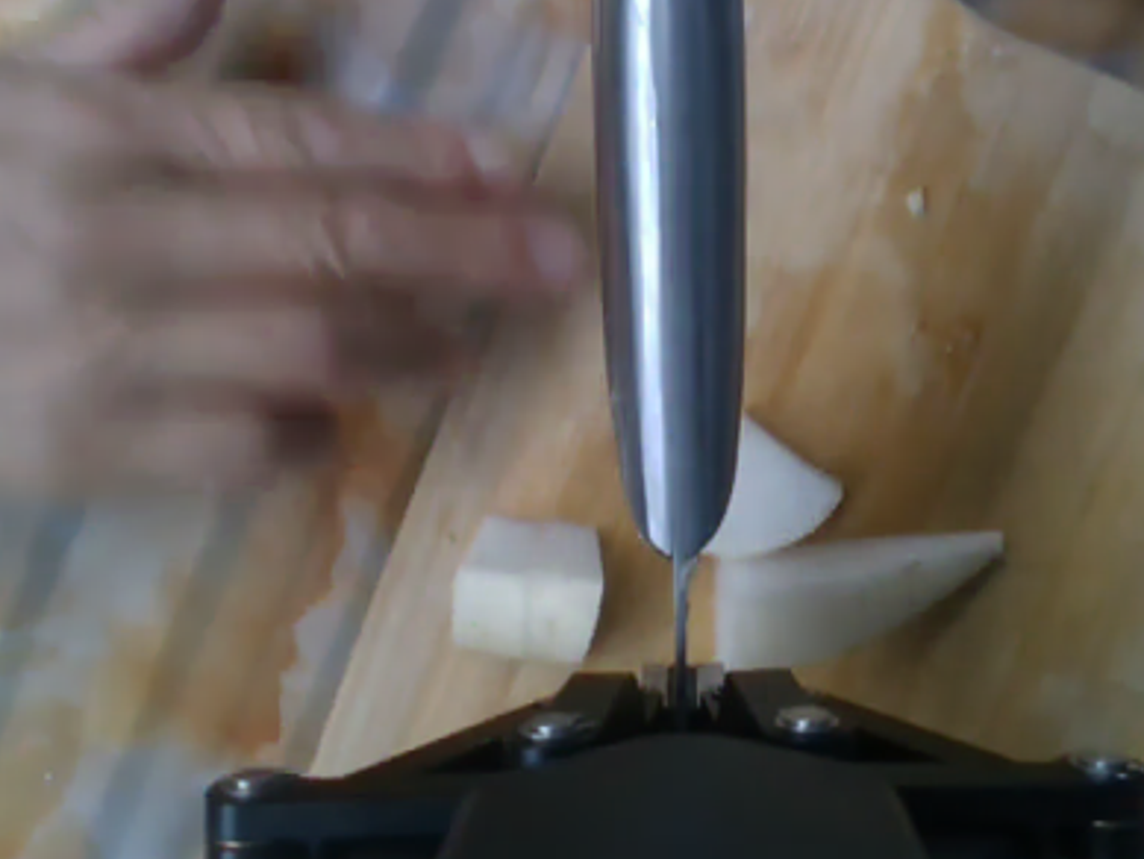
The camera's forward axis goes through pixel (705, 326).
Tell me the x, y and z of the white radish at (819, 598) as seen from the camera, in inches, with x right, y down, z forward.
(1.1, 2.6, 12.4)
